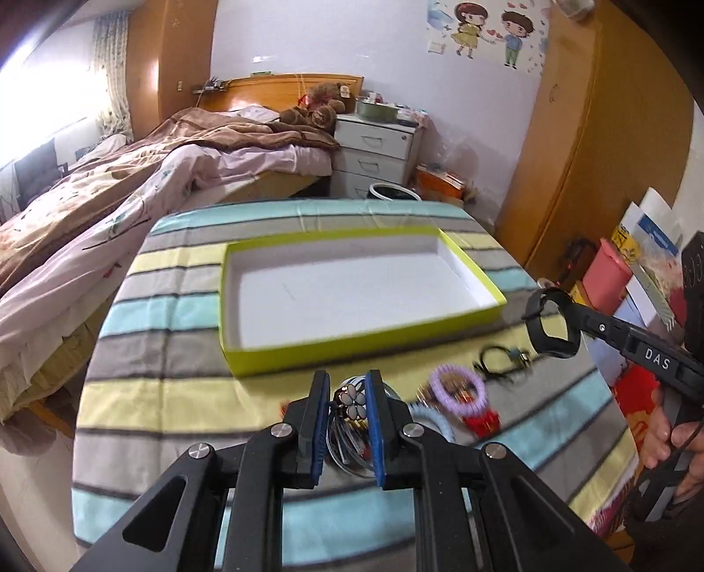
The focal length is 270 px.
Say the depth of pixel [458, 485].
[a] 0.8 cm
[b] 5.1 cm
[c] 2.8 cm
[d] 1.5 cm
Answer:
b
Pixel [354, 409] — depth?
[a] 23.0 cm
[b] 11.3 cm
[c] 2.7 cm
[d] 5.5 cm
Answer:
b
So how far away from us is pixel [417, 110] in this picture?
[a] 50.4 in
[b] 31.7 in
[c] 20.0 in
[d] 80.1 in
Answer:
a
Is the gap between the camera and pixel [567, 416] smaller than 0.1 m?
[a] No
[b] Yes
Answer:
a
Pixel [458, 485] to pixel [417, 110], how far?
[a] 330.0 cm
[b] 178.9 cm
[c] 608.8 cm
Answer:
b
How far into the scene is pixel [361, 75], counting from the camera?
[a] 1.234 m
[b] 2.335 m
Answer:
a
